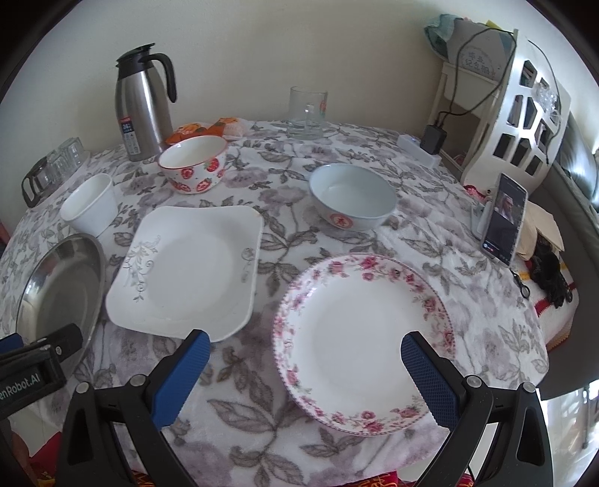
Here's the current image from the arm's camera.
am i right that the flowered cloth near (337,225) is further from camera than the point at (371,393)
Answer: yes
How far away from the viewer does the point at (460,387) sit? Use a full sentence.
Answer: From where the picture was taken, the point at (460,387) is about 5.8 cm away.
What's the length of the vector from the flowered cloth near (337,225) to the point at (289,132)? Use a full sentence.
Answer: Taking depth into account, the flowered cloth near (337,225) and the point at (289,132) are 31.7 cm apart.
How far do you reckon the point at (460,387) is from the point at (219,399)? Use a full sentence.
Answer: The distance of the point at (460,387) from the point at (219,399) is about 18.4 cm.
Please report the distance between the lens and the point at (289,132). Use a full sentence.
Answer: The camera is separated from the point at (289,132) by 44.7 cm.
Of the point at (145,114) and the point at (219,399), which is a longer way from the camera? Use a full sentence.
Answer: Of the point at (145,114) and the point at (219,399), the more remote from the camera is the point at (145,114).
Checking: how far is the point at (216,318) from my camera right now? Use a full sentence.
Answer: Seen from the camera, the point at (216,318) lies at a depth of 19.4 cm.
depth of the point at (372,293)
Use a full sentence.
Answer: Along the camera's viewing axis, the point at (372,293) is 23.9 cm out.
